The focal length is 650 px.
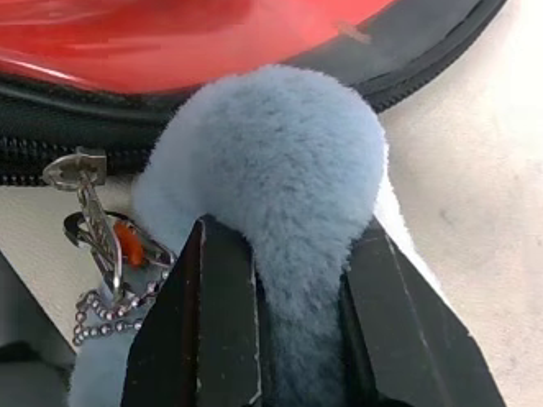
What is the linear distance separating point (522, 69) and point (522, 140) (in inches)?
0.72

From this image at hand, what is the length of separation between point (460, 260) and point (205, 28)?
3.06 inches

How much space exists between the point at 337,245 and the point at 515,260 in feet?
0.316

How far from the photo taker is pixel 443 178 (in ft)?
0.512

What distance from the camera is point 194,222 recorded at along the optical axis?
0.087 m

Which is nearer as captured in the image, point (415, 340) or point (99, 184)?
point (415, 340)

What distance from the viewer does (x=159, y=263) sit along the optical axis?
0.365 ft

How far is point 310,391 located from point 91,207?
0.059 m

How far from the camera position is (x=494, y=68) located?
0.539 feet

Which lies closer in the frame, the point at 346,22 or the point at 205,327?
the point at 205,327

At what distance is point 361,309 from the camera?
0.070 metres

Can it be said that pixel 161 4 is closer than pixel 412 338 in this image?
No

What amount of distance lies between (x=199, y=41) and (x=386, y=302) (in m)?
0.078

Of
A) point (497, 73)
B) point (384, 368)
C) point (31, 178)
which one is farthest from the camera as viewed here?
point (497, 73)

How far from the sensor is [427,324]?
0.233ft

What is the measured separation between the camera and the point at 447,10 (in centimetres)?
15.4

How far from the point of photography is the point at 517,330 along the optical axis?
154 mm

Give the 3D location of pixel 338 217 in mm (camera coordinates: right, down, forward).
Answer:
(8, 2, 76)

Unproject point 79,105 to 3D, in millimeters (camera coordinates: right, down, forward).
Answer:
(-35, -18, 116)

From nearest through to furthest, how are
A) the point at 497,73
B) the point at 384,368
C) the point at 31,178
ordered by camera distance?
the point at 384,368, the point at 31,178, the point at 497,73

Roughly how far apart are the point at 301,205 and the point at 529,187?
103mm

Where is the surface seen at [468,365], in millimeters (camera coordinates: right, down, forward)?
(20, 16, 69)

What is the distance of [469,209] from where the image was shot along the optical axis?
0.157 meters
